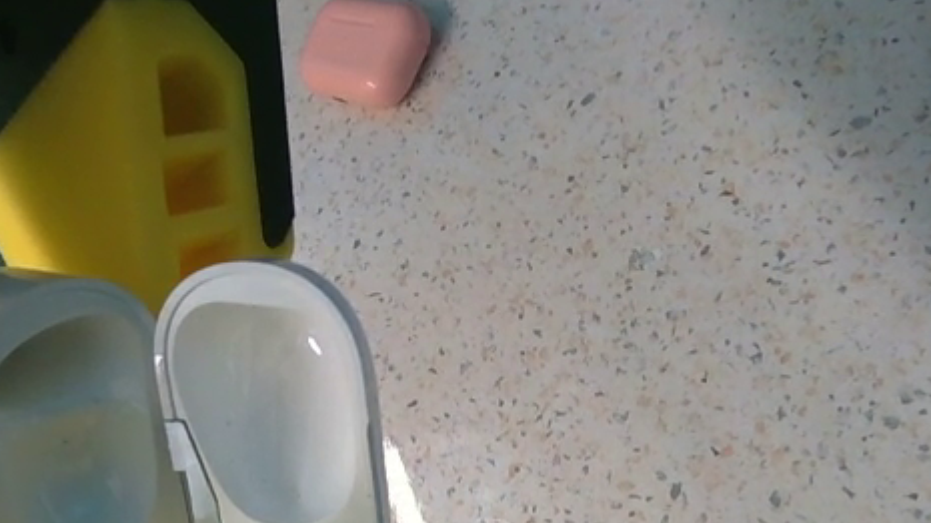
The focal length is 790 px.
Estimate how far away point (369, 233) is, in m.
0.319
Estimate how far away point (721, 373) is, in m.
0.229
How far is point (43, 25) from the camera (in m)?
0.109
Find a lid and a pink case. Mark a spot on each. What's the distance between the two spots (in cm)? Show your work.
Lid: pixel (263, 359), depth ≈ 8.1 cm
Pink case: pixel (365, 49), depth ≈ 31.5 cm
Offset across the image ≈ 11.3 cm
Depth offset = 31.5 - 8.1 = 23.4 cm
Straight-line distance = sqrt(offset across the image^2 + depth offset^2) = sqrt(11.3^2 + 23.4^2) = 26.0 cm
